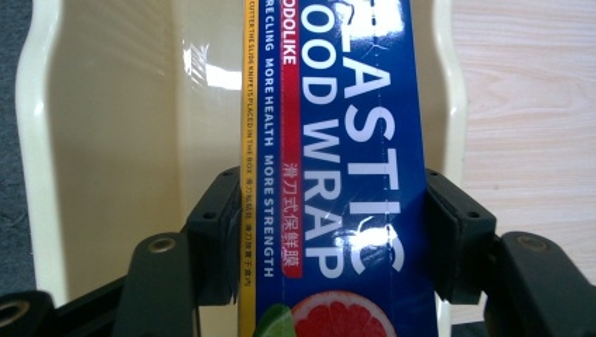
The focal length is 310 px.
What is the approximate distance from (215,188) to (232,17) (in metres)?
0.21

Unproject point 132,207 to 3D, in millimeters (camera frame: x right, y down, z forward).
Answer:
(-93, 21, 170)

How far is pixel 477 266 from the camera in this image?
7.4cm

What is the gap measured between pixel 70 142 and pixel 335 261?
0.11m

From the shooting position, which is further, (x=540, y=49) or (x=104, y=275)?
(x=540, y=49)

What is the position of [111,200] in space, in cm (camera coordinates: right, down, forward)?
(-9.0, 1.5, 14.6)

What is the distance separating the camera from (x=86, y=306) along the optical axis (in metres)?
0.06

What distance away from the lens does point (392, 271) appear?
82mm

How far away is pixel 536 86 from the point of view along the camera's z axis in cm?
30.3

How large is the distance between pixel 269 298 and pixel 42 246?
0.09m

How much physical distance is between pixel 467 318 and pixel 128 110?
1.236 ft

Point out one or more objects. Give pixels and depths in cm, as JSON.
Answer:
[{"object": "box", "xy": [338, 176], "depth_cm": 8.6}]

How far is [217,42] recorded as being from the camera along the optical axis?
0.830ft

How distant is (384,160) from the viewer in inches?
3.45

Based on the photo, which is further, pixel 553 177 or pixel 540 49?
pixel 553 177

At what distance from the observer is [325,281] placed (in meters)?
0.08

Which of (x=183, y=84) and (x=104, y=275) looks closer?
(x=104, y=275)

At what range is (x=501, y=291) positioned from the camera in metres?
0.07
